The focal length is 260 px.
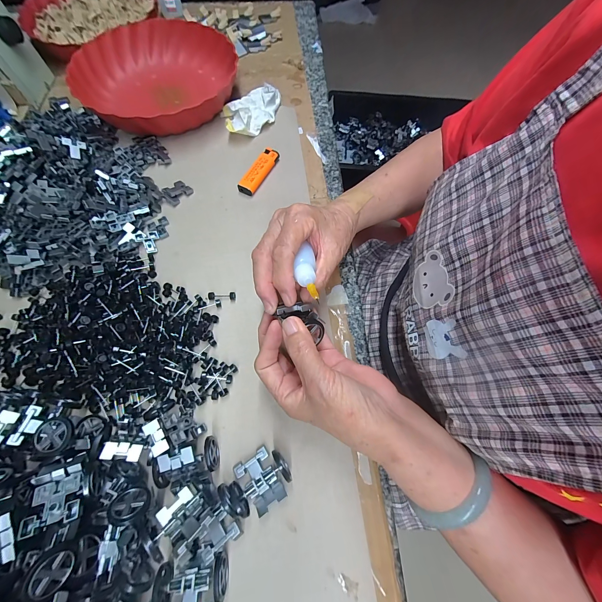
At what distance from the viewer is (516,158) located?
7.73 inches

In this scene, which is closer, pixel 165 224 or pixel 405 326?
pixel 405 326

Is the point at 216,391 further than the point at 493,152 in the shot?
Yes

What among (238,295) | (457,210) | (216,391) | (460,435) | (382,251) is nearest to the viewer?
(460,435)

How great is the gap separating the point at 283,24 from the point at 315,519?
847 millimetres

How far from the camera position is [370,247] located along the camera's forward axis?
0.450 metres

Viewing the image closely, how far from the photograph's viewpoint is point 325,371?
19.1 cm

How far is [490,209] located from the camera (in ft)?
0.651

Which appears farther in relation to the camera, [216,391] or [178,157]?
[178,157]

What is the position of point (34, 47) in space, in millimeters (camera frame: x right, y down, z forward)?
(-442, -421, 443)

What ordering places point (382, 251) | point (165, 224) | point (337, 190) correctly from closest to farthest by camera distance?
point (165, 224)
point (337, 190)
point (382, 251)

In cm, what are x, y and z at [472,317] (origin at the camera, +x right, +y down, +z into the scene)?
(12.0, 1.2, 18.6)

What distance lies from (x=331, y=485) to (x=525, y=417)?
0.533 ft

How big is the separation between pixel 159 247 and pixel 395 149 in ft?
2.167

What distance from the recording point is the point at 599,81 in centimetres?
16.0

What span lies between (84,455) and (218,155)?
1.309ft

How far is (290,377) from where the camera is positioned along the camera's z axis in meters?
0.228

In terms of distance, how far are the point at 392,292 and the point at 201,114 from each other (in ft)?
1.219

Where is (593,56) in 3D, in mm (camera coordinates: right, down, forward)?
(178, -148, 162)

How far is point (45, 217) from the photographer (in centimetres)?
32.2

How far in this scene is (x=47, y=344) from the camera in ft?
0.866

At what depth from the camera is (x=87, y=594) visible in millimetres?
179

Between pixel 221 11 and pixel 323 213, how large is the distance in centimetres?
62.3
